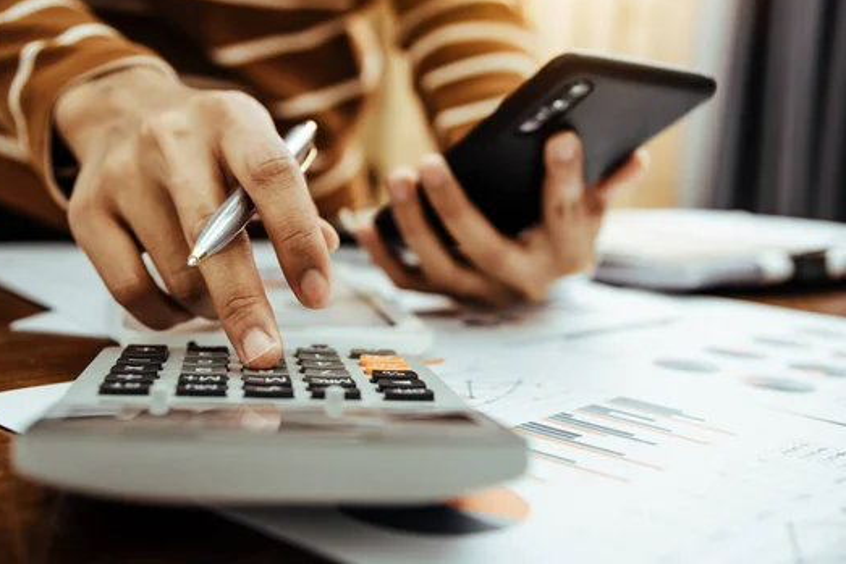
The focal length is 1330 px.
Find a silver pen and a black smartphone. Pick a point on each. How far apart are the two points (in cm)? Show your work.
Silver pen: pixel (243, 201), depth ≈ 47.8 cm
Black smartphone: pixel (547, 112), depth ≈ 58.0 cm
Gap in the image plane ≈ 13.1 cm
Depth gap = 58.0 − 47.8 = 10.2 cm
Distance = √(gap in the image plane² + depth gap²) = √(13.1² + 10.2²) = 16.6 cm
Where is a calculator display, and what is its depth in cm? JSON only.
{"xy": [264, 420], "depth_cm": 38.2}
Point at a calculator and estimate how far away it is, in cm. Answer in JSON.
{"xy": [264, 429], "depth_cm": 37.1}
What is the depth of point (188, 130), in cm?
49.7
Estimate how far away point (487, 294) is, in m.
0.681
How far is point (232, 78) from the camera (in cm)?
82.3
